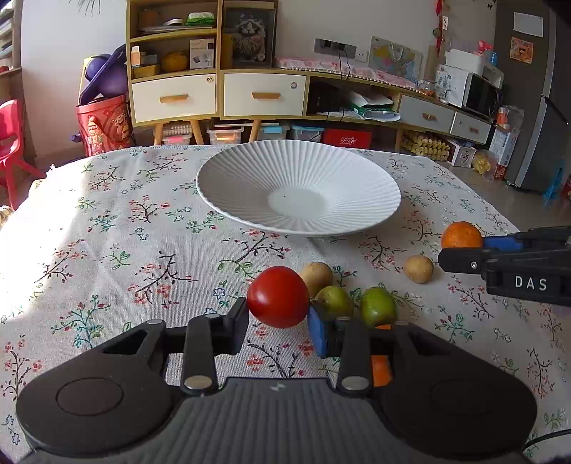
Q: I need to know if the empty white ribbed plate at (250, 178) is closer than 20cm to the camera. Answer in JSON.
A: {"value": false}
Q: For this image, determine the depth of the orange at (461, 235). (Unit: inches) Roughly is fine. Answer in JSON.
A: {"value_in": 7}
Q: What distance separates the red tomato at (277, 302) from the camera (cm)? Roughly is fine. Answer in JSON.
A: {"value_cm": 14}
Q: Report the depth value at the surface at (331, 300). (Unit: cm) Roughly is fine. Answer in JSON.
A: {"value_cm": 17}
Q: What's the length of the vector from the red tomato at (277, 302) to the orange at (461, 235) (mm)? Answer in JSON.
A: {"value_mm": 146}
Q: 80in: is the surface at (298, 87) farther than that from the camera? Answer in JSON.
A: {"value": false}
